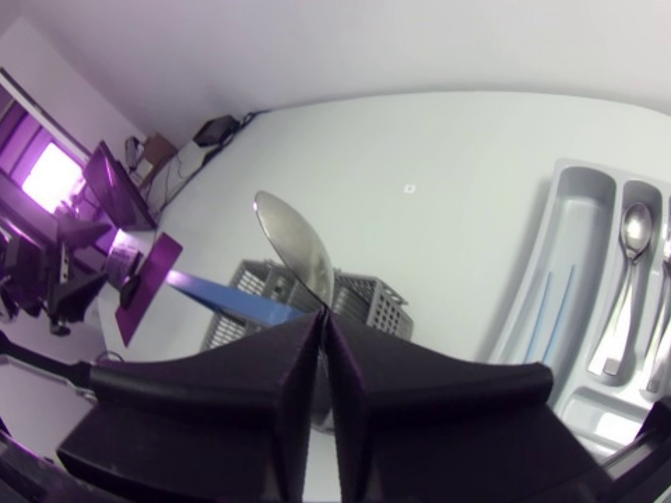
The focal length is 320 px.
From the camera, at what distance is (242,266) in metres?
0.423

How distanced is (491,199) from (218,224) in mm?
641

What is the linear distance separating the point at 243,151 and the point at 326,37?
0.472 meters

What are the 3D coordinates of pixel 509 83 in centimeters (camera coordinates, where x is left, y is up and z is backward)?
(-33.2, 31.2, -47.3)

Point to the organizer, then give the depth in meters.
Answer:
(580, 229), 0.302 meters

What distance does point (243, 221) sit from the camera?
71.2 centimetres

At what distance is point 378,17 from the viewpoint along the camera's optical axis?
19.51 inches

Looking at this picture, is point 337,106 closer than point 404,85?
No

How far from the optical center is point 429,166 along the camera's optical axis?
0.491m

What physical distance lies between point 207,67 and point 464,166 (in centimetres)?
98.8

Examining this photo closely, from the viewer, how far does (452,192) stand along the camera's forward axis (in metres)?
0.443

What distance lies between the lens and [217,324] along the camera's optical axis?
16.47 inches

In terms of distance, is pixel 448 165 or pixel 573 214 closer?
pixel 573 214

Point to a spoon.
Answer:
[626,280]

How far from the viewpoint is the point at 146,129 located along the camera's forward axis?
2141 millimetres

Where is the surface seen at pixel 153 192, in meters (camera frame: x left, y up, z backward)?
(0.909, 0.288, -1.380)

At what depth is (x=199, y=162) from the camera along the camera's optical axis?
1.160 metres

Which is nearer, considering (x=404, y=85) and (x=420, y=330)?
(x=420, y=330)

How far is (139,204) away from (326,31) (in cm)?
86.0
